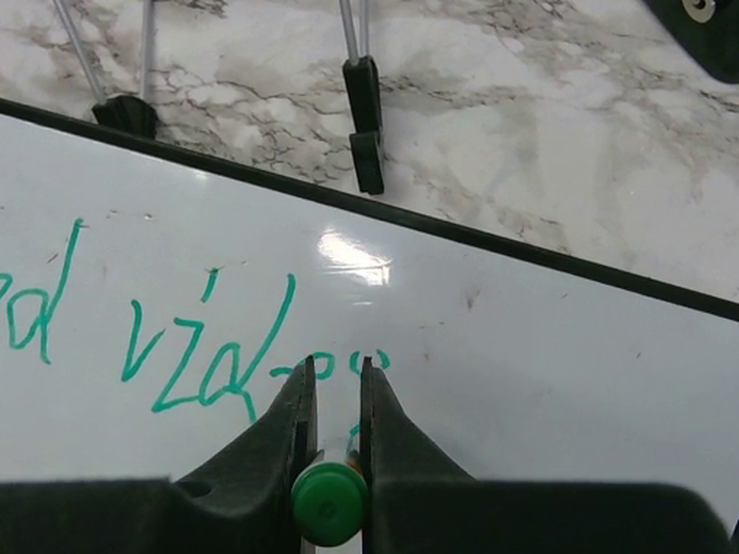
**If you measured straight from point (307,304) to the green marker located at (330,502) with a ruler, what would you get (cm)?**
12 cm

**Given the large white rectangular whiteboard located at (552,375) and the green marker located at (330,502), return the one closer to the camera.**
The green marker

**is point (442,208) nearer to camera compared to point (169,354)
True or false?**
False

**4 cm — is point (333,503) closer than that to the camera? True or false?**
False

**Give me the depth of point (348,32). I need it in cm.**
33 cm

